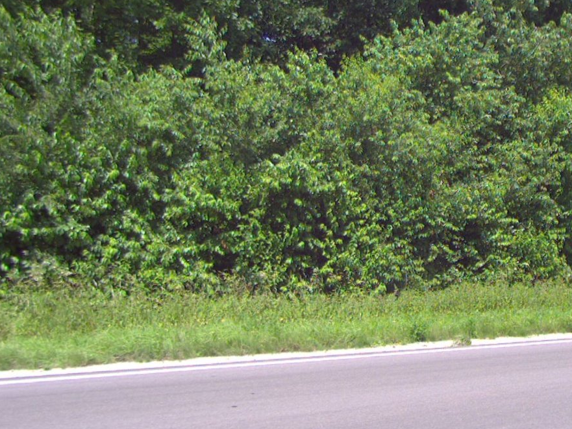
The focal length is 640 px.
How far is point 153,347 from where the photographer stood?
27.4 ft

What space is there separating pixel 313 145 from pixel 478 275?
5.09 meters

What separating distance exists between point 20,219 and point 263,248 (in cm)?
437

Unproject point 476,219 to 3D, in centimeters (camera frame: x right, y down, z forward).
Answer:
(462, 11, 1509)

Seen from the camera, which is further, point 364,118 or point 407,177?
point 407,177

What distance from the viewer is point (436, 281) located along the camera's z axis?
605 inches

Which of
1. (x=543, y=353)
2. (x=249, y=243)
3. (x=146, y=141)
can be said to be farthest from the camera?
(x=146, y=141)

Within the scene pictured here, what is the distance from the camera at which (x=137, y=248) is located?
1222 centimetres

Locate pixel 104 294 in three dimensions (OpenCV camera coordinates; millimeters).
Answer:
(-3090, 1346, 11304)

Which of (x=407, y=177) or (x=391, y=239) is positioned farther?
(x=407, y=177)

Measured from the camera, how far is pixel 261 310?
1078 centimetres

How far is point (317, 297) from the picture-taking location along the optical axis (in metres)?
11.4

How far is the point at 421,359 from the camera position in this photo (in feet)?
26.4

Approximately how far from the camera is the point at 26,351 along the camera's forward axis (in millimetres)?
7845

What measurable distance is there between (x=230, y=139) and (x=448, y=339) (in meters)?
6.06

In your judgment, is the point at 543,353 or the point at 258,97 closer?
the point at 543,353

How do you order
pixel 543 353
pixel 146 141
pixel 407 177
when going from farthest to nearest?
pixel 407 177 → pixel 146 141 → pixel 543 353

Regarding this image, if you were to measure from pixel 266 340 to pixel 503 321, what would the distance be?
4439 millimetres

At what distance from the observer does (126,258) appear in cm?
1190

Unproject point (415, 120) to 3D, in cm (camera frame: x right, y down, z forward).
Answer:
(311, -215, 1511)

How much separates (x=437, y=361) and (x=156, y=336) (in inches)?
149

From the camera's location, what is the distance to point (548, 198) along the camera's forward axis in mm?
16468

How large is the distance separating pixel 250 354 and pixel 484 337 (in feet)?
13.4
